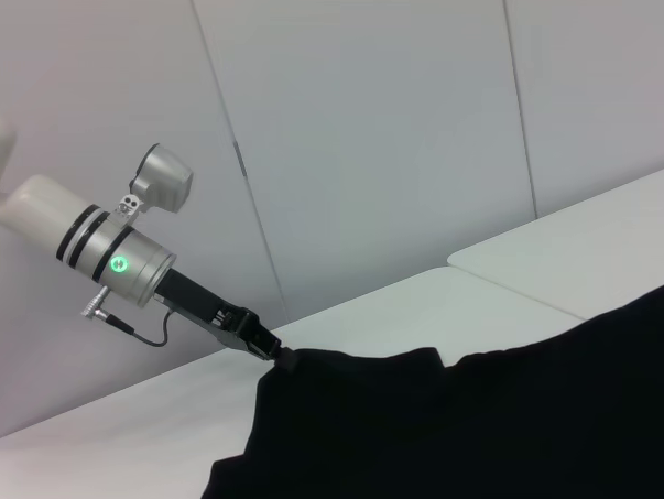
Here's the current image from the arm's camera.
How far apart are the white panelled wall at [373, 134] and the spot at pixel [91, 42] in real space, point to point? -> 34.9 centimeters
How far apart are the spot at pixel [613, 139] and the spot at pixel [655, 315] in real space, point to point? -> 43.6 centimeters
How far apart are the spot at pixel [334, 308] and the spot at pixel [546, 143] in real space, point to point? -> 38.5 centimeters
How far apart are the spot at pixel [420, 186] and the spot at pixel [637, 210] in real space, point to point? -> 28.0 centimeters
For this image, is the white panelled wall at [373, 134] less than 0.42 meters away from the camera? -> no
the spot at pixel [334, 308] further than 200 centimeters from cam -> no
